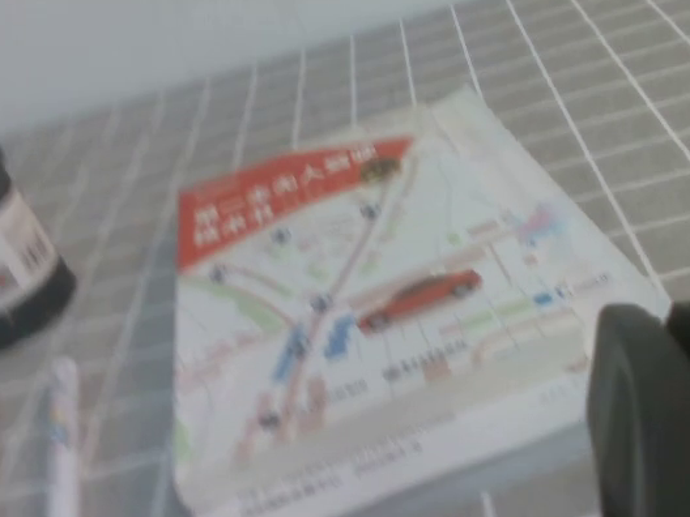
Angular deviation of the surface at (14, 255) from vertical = 2 deg
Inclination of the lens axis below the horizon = 34 deg
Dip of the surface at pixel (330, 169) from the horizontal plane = 2 deg
